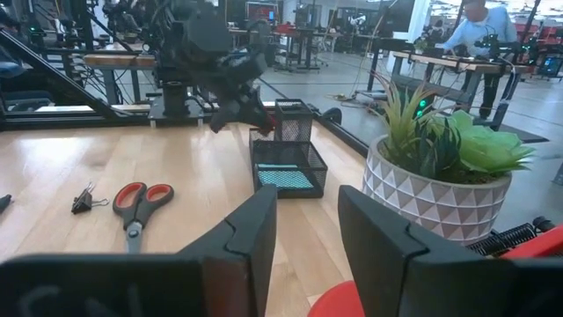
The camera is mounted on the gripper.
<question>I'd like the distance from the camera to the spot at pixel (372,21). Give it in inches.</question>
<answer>Around 168.8 inches.</answer>
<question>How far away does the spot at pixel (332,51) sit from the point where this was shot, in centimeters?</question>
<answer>452.7 centimeters from the camera.</answer>
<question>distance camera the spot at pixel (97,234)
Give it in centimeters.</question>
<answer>That's 32.6 centimeters.</answer>
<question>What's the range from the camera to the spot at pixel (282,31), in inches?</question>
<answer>Close to 171.6 inches.</answer>
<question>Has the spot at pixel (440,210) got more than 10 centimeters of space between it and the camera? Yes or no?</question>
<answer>yes</answer>
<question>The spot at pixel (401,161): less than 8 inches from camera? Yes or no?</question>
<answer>no</answer>
